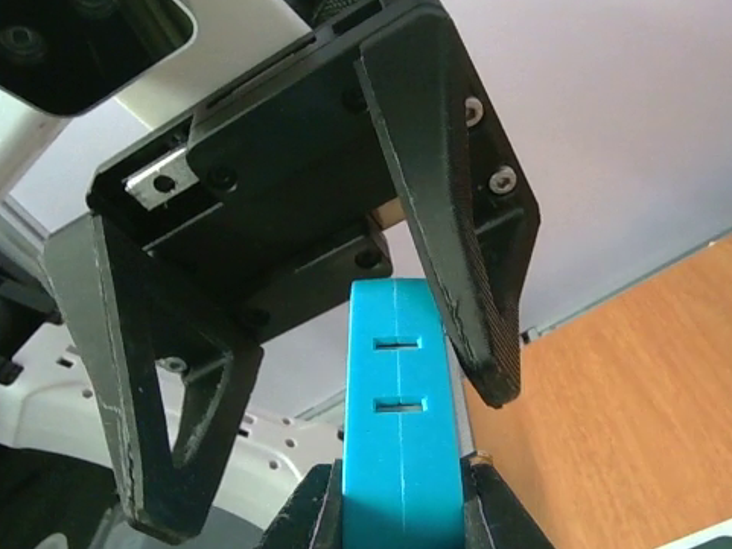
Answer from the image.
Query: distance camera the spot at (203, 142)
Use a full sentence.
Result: The depth of the spot at (203, 142) is 14.7 cm.
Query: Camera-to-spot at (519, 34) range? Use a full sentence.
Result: Seen from the camera, the spot at (519, 34) lies at a depth of 53.0 cm.
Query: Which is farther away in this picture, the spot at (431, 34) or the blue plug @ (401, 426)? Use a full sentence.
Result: When the spot at (431, 34) and the blue plug @ (401, 426) are compared by camera distance, the farther is the spot at (431, 34).
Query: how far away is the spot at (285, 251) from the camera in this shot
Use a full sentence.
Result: The estimated depth of the spot at (285, 251) from the camera is 17.5 cm.
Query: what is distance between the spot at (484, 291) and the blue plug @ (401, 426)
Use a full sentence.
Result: Going straight from the spot at (484, 291) to the blue plug @ (401, 426) covers 3.3 cm.
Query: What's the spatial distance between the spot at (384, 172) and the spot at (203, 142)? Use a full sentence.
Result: A string stretched from the spot at (384, 172) to the spot at (203, 142) would measure 4.6 cm.
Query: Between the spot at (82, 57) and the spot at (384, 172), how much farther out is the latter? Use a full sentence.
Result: How much farther the spot at (384, 172) is than the spot at (82, 57) from the camera: 3.0 cm.
